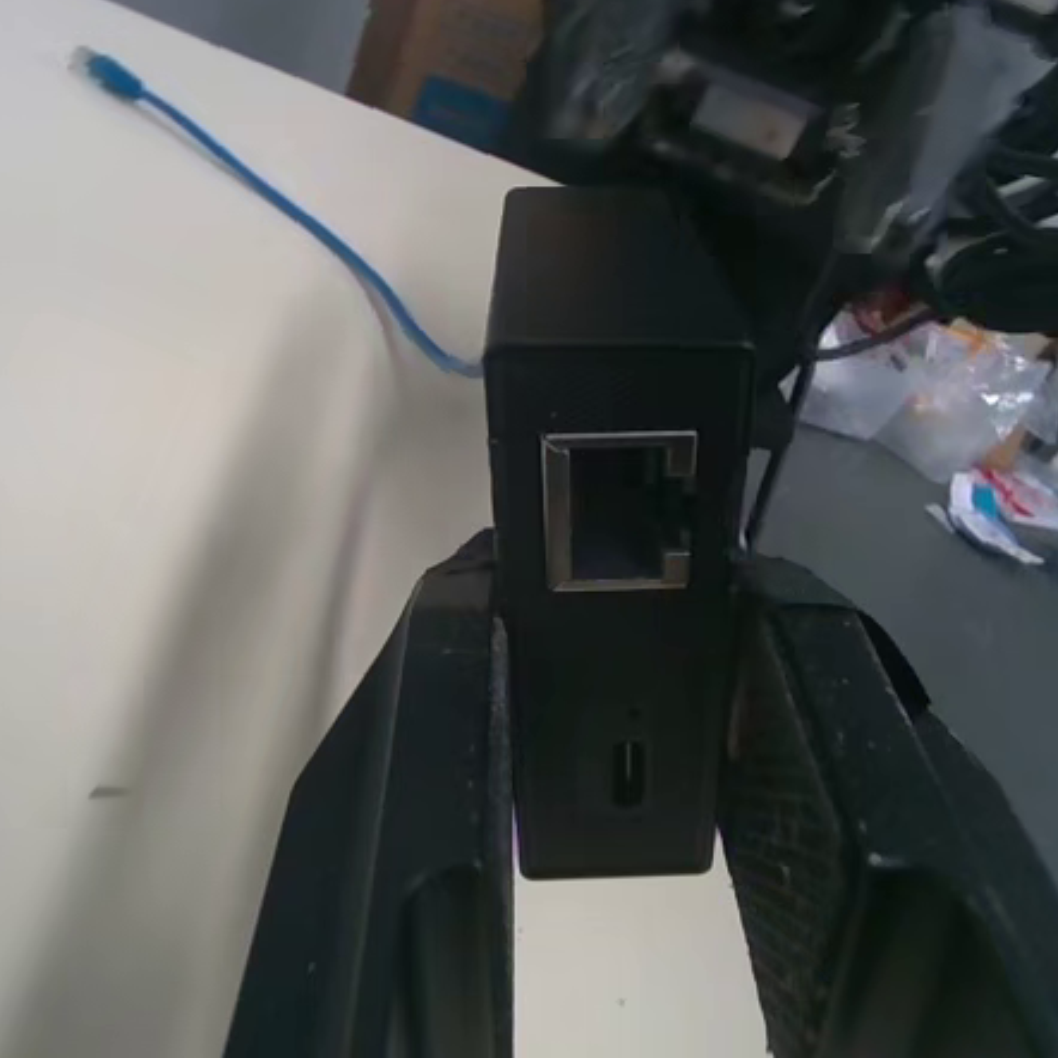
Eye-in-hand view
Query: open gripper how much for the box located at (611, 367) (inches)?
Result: 0.8 inches
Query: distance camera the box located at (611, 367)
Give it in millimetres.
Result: 76 millimetres
